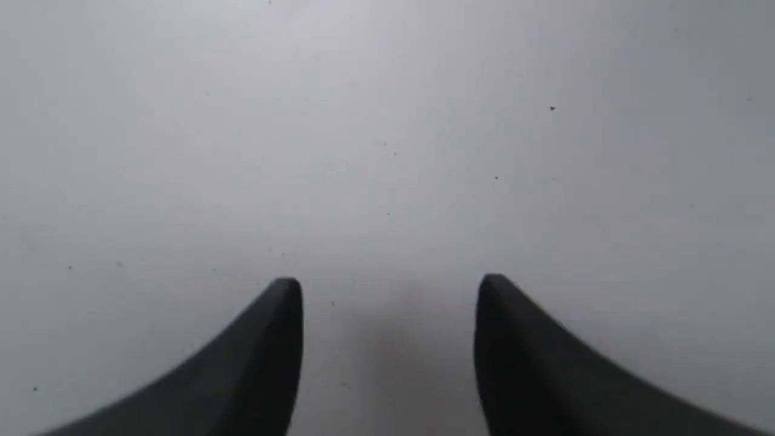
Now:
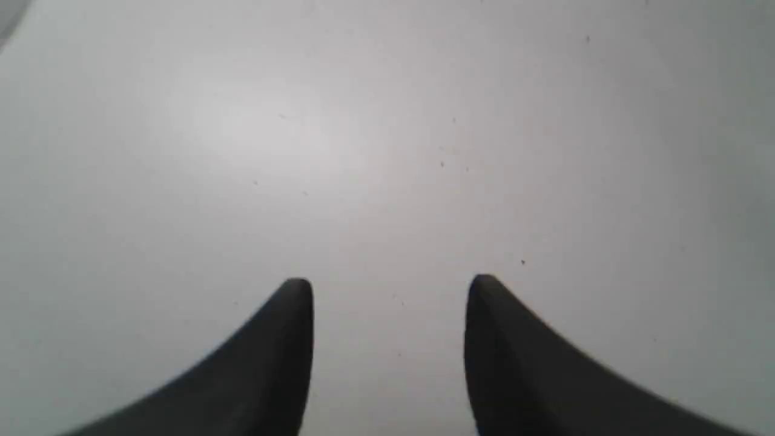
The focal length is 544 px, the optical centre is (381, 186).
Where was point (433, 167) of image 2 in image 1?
out of view
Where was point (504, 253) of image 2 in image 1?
[530, 103]
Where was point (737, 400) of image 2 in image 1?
[771, 281]
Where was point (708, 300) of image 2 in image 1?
[763, 169]
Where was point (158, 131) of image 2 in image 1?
out of view
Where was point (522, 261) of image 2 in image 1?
[551, 115]
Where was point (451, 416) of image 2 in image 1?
[447, 290]
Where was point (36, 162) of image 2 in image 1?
out of view
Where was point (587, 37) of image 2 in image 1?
out of view
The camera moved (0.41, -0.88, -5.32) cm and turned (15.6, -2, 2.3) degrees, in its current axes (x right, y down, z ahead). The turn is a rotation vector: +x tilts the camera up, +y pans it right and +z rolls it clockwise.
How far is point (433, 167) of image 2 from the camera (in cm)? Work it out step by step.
Same point in image 1: out of view, so can't triangulate
Depth by eye ≈ 24.6 cm
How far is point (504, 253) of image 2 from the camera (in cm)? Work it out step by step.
Same point in image 1: (530, 103)
Lens distortion: small
With the camera's turn undone = (530, 103) rotated by (-15.6, 2, -2.3) degrees = (549, 246)
Parallax in x = 549 − 504 = 45 px
Pixels from centre = 549 − 381 = 168 px
Depth = (focal length × move right − pixels from centre × move ahead) / parallax = (544 × 0.41 − 168 × (-5.32)) / 45 = (223.04 − (-893.76)) / 45 = 1116.8 / 45 = 24.8 cm
